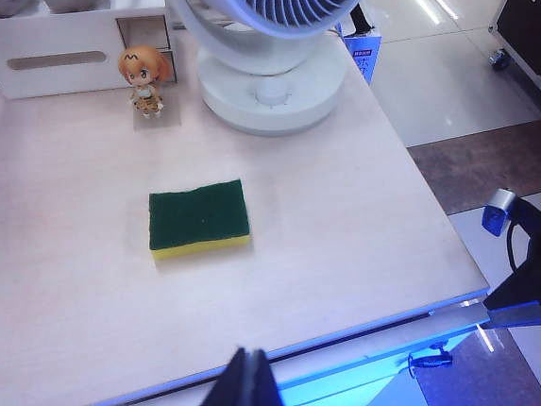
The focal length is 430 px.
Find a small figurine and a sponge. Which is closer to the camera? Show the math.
Small figurine: at (143, 65), depth ≈ 51.7 cm
Sponge: at (205, 217), depth ≈ 45.8 cm
Depths: 45.8 < 51.7
Closer: sponge
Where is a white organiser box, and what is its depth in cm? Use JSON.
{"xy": [42, 52], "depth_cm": 54.4}
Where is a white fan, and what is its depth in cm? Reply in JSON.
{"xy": [272, 70], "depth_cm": 55.8}
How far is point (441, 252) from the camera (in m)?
0.48
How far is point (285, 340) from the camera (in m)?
0.41
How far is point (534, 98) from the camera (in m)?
1.79
